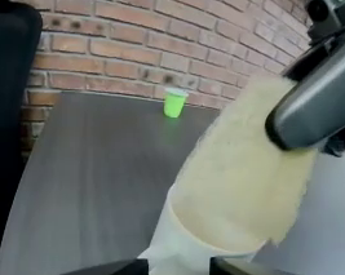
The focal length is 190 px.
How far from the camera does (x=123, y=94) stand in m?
0.72

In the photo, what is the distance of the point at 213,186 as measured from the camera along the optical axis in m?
0.09

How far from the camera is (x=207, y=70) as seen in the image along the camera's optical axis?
0.80 m

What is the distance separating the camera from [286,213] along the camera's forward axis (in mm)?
81

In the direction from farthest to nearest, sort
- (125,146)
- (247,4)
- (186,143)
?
(247,4)
(186,143)
(125,146)

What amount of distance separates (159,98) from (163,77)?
0.08 meters

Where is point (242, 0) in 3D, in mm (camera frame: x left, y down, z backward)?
(-272, -564, -699)

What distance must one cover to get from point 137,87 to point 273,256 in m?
0.67

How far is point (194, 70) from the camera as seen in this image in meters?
0.77

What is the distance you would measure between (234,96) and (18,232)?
3.004 ft

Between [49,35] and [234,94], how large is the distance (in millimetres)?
771

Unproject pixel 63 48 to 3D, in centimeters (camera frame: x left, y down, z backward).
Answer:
(34.8, -29.5, -57.6)

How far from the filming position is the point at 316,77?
0.256 feet

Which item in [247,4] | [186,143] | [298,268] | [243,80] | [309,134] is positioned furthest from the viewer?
[243,80]

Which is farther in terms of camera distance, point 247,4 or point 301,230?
point 247,4

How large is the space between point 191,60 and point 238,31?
24.3 centimetres

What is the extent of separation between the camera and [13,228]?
0.545ft

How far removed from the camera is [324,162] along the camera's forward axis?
65.4 cm

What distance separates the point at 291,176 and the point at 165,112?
56.8 cm

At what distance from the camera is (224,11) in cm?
69.9

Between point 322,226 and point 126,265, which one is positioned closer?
point 126,265

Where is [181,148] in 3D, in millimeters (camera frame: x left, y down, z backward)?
(-20, 26, -443)

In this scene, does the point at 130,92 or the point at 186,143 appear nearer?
the point at 186,143
